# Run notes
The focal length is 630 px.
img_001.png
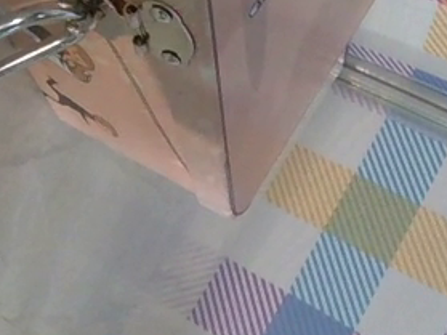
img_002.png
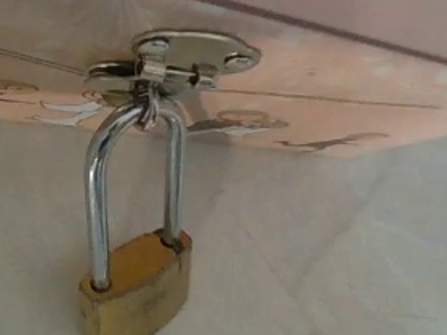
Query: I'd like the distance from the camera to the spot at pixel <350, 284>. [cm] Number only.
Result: 21.8
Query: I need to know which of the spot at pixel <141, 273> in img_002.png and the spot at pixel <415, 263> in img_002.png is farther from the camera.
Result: spot at pixel <415, 263> in img_002.png
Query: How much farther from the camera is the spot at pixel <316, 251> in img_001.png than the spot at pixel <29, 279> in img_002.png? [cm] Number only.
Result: 60.9
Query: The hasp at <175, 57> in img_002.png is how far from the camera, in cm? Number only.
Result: 10.3
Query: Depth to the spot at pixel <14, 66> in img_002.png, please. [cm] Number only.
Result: 11.3
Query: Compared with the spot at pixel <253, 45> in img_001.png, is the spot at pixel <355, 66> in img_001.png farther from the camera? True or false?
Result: True
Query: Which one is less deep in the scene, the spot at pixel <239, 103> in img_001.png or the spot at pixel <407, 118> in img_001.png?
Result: spot at pixel <239, 103> in img_001.png
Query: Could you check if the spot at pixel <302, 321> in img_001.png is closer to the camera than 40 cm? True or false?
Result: False
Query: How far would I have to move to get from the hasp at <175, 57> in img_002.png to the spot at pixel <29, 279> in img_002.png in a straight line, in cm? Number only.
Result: 8.2
